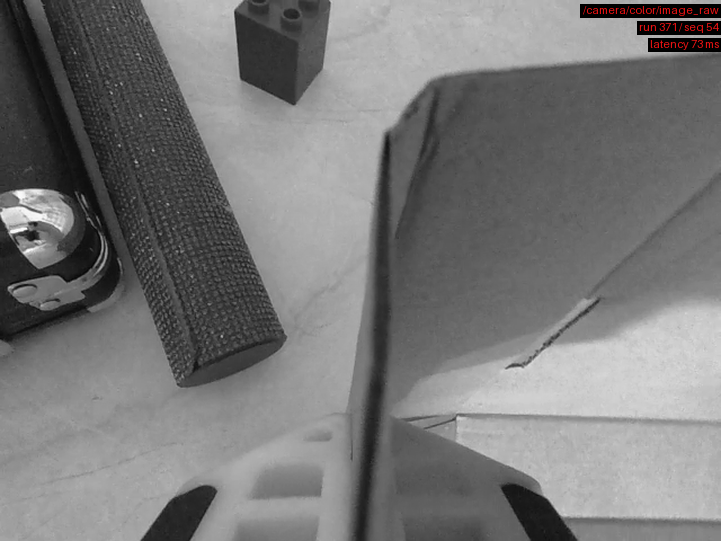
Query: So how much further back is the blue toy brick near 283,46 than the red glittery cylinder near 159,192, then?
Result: 4.4 centimetres
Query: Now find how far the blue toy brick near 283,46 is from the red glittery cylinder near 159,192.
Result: 9.1 centimetres
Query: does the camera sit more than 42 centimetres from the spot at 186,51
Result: no
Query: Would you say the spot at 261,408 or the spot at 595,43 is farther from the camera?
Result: the spot at 595,43
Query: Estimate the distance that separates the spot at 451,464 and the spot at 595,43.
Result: 31.1 centimetres
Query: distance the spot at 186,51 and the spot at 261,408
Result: 18.2 centimetres
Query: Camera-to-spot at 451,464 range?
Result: 7.0 centimetres
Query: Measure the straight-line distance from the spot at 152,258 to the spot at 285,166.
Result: 8.5 centimetres
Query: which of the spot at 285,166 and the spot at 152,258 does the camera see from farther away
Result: the spot at 285,166
